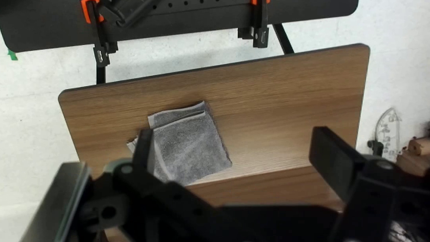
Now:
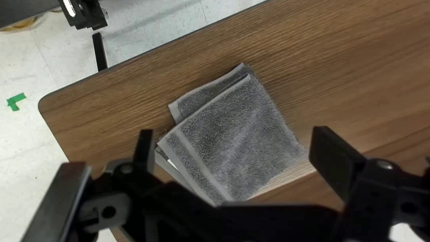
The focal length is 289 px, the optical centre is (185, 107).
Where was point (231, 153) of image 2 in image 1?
[182, 156]
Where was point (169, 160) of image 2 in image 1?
hidden
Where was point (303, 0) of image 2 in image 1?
[253, 70]
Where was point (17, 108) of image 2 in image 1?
[16, 58]
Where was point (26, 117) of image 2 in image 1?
[22, 68]
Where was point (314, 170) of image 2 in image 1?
[236, 177]
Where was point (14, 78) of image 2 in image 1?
hidden
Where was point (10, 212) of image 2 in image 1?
out of view
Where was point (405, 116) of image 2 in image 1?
[303, 156]
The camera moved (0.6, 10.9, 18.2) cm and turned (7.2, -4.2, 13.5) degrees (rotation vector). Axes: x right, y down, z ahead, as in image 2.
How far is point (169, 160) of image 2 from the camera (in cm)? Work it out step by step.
Match in image 1: hidden, so can't triangulate
Depth ≈ 44.5 cm
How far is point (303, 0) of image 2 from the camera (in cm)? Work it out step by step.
Match in image 1: (253, 70)
Lens distortion: small
Without the rotation = (253, 70) rotated by (-7.2, 4.2, -13.5) degrees = (268, 88)
Shift in y = 88 - 0 = 88 px
Pixels from centre = 88 - 107 = -19 px
Depth = (focal length × move down - pixels from centre × move ahead) / shift = (289 × 10.9 - (-19) × 18.2) / 88 = (3150.1 - (-345.8)) / 88 = 3495.9 / 88 = 39.7 cm
